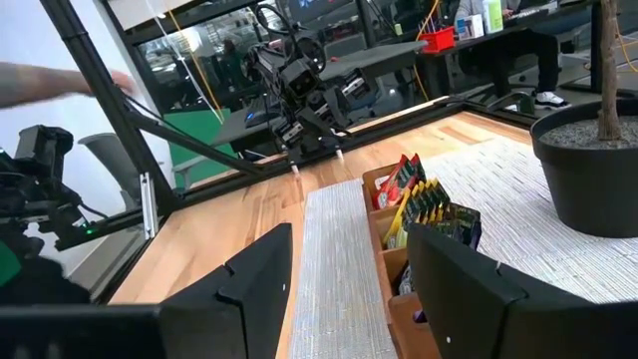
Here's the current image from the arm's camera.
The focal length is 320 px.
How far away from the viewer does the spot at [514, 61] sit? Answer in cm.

280

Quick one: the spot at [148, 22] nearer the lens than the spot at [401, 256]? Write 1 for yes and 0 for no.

0

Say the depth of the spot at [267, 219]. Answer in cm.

54

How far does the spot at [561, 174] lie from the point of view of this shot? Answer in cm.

29

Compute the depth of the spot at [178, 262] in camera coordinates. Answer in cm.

50

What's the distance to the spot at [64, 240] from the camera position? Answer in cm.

73

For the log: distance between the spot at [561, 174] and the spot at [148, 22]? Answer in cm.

427

